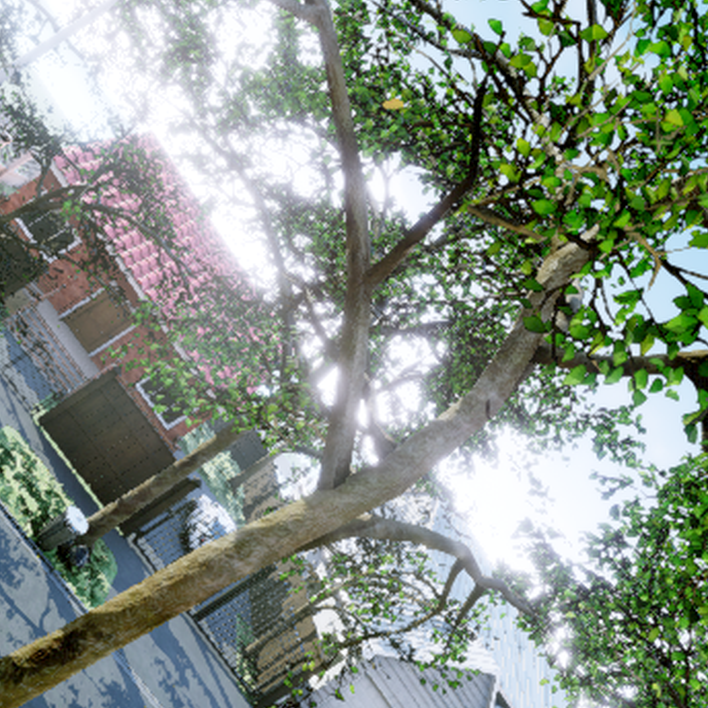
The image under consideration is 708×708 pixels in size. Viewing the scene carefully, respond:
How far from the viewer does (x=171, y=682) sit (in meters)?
15.3

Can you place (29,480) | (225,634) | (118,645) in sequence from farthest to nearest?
(225,634) > (29,480) > (118,645)

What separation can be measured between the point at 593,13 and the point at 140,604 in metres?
8.07

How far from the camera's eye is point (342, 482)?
6239mm

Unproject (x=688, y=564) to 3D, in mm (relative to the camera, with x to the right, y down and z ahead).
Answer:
(3023, 1951, 6295)

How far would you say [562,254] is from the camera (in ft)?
23.3

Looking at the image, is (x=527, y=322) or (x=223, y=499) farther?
(x=223, y=499)

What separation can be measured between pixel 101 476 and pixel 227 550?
14.6 metres

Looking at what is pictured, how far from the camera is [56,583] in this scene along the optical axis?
13.2 m

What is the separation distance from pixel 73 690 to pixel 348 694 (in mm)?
12555

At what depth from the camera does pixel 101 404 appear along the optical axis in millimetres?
17106

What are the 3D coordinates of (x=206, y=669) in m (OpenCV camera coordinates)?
(-4.11, 8.71, 17.50)

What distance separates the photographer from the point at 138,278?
21.7 meters

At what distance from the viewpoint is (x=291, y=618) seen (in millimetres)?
21100

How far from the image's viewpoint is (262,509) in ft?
110

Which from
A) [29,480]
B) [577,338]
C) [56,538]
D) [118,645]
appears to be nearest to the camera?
[577,338]

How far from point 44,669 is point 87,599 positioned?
9536mm

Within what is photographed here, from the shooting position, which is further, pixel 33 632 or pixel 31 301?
pixel 31 301

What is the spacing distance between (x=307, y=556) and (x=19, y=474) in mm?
18169

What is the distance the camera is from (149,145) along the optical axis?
84.6 ft

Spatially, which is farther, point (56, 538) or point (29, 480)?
point (29, 480)

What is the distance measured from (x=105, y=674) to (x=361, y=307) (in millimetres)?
10803

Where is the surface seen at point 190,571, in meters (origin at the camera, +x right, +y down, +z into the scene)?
(-1.49, 1.95, 5.72)
